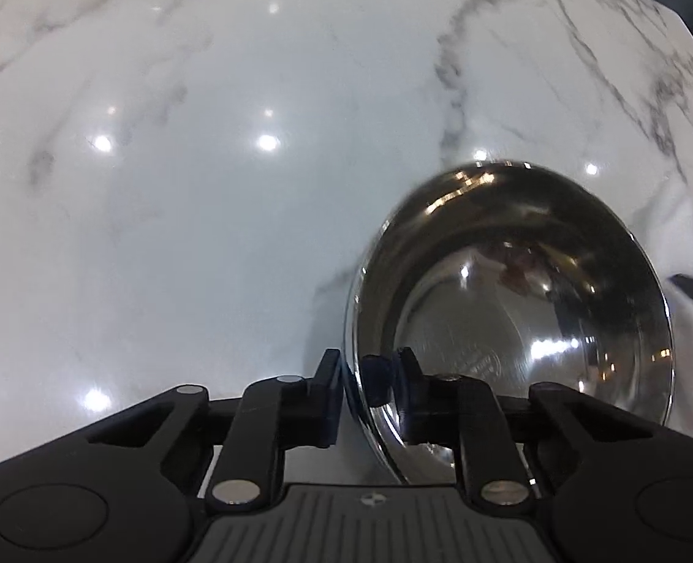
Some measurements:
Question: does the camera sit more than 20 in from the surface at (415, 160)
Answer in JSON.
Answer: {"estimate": false}

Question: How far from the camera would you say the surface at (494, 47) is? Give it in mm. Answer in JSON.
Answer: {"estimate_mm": 277}

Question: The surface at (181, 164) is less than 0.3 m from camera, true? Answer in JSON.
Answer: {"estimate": true}

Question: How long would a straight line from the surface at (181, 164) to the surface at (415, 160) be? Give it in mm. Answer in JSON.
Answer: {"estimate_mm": 119}

